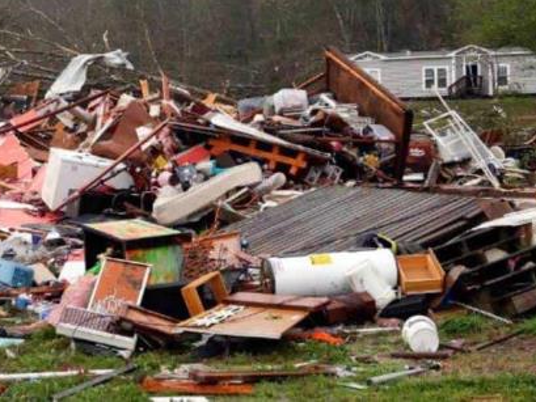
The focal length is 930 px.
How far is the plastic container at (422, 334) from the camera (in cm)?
607.0
